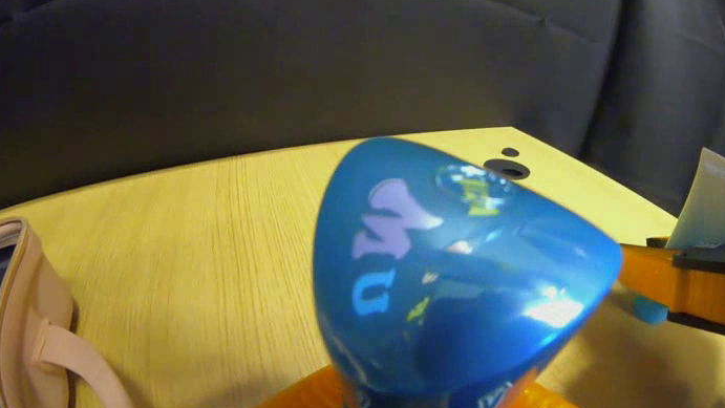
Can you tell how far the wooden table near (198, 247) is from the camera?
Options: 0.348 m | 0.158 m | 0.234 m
0.234 m
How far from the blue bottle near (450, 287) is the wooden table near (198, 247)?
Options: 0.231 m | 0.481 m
0.231 m
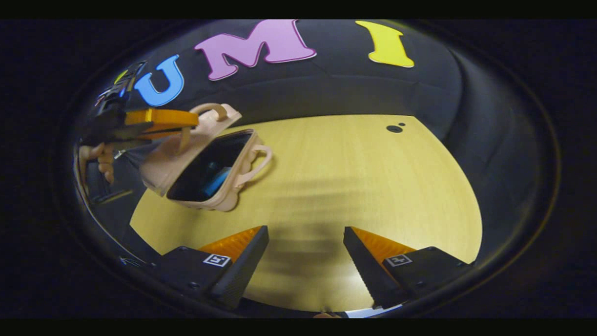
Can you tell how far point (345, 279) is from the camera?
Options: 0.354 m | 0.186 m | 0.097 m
0.186 m
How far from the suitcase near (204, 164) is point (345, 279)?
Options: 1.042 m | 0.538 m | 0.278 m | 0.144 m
0.538 m
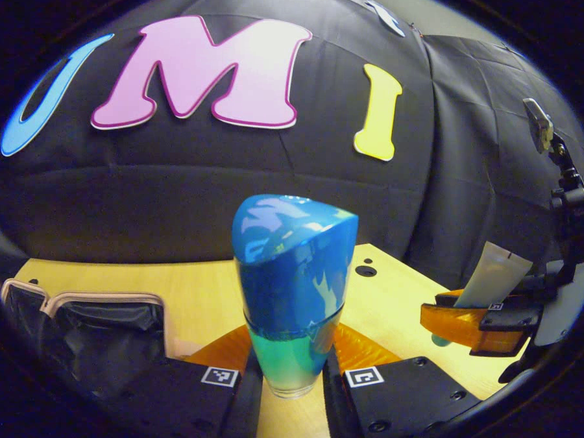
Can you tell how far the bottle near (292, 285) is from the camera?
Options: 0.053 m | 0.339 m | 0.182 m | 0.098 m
0.053 m
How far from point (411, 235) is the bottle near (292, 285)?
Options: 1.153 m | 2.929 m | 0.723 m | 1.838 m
0.723 m
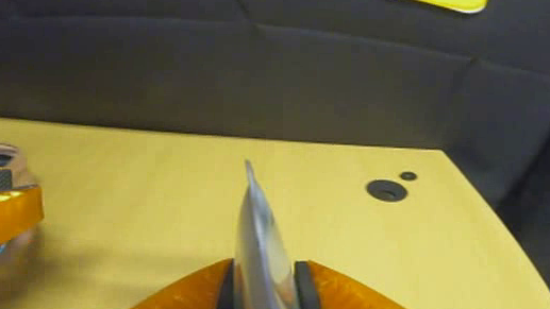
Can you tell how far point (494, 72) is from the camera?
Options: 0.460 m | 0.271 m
0.460 m
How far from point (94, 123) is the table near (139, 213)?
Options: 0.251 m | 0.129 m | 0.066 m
0.251 m
